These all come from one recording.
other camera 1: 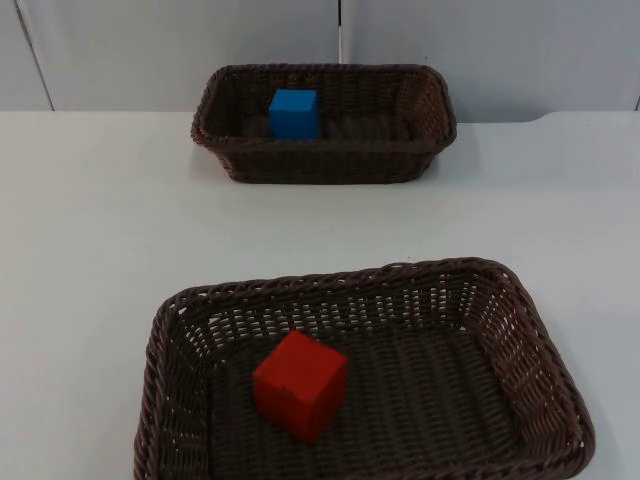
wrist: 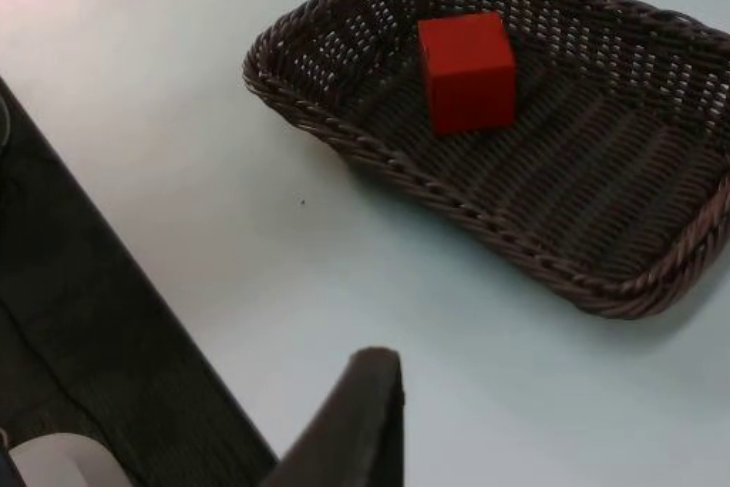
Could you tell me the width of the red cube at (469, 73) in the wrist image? 0.052 metres.
